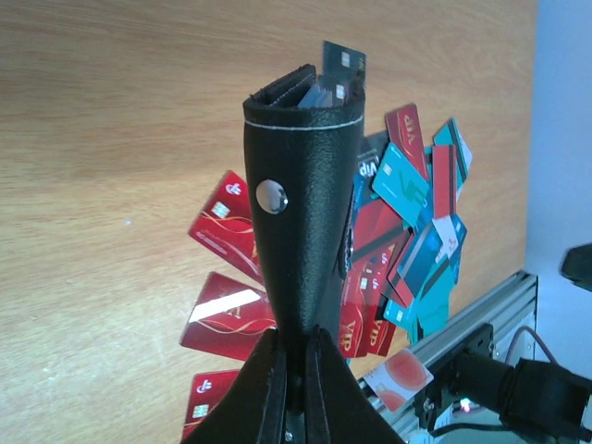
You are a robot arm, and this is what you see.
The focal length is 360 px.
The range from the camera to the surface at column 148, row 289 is 22.6 centimetres.
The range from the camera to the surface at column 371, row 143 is 34.3 centimetres.
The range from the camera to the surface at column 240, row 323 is 27.1 centimetres.
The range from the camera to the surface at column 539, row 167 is 63.3 centimetres.
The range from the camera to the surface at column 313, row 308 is 7.6 centimetres.
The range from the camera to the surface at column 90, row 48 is 19.3 centimetres.
